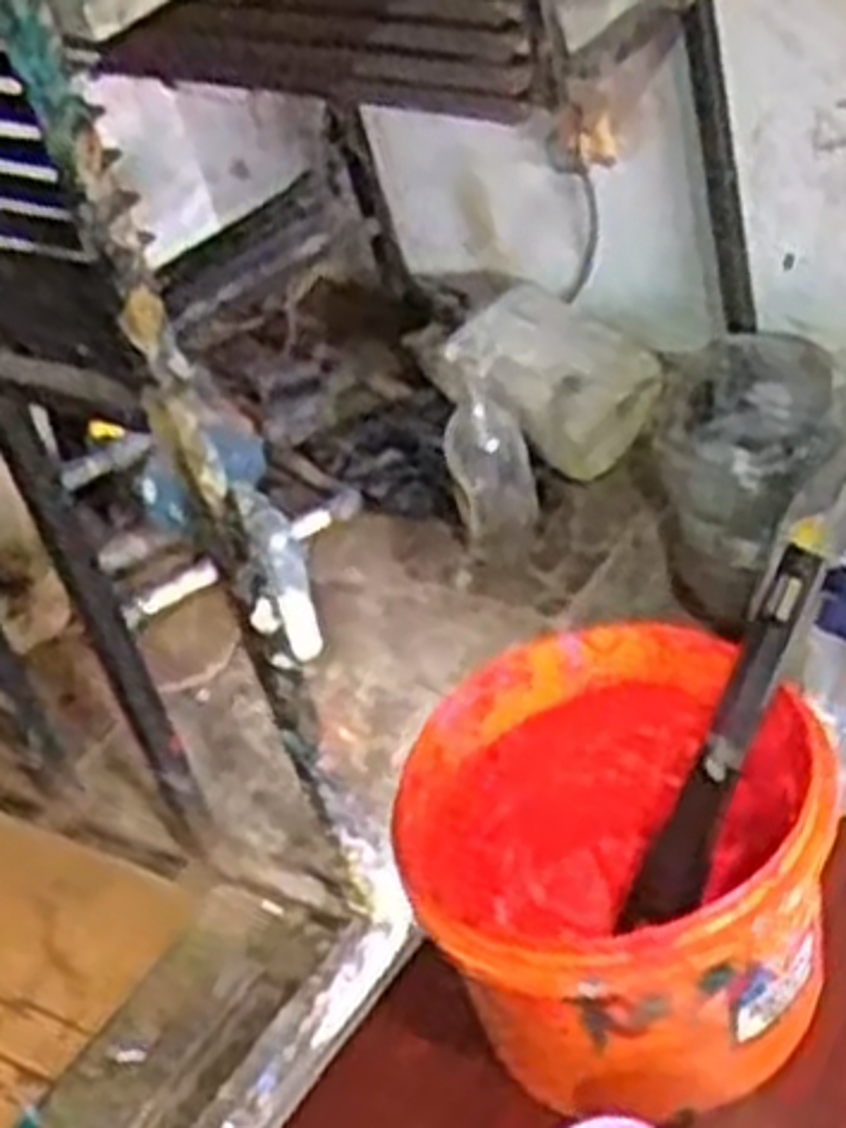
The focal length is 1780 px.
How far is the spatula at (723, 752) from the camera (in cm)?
96.8
